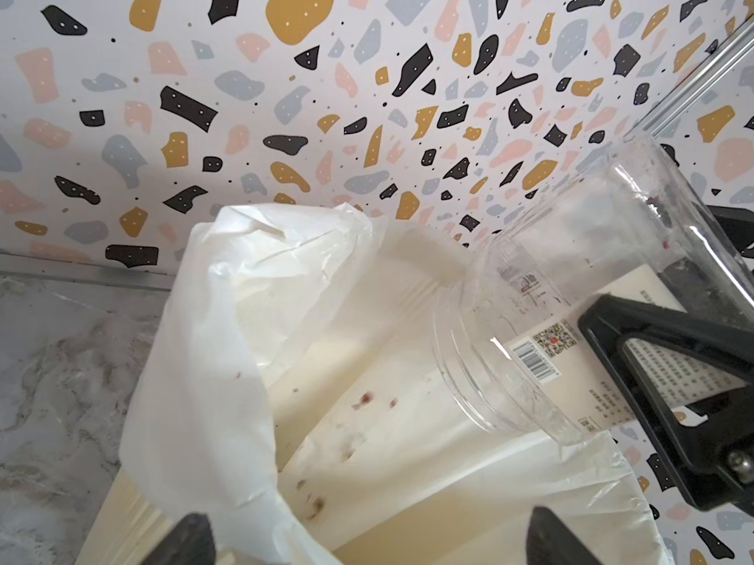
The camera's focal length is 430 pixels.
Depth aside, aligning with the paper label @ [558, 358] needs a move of 2.6 in right and 0.0 in up.
